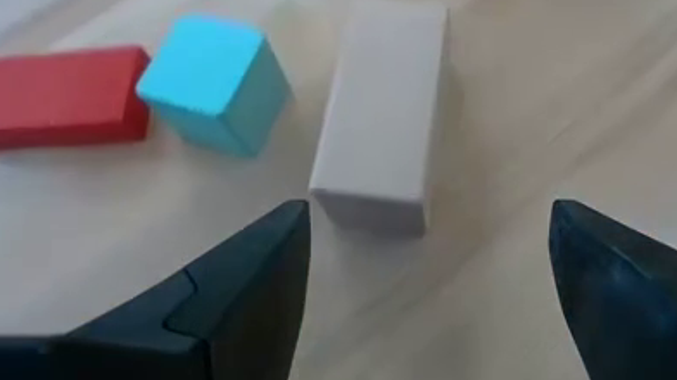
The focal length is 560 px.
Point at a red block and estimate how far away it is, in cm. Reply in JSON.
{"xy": [54, 99], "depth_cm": 18.4}
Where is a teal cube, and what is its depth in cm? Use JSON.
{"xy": [215, 88], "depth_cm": 16.0}
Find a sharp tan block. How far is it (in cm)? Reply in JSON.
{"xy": [372, 168], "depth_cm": 14.6}
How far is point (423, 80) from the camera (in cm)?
15.6
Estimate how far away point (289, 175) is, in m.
0.180
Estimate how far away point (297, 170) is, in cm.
18.1
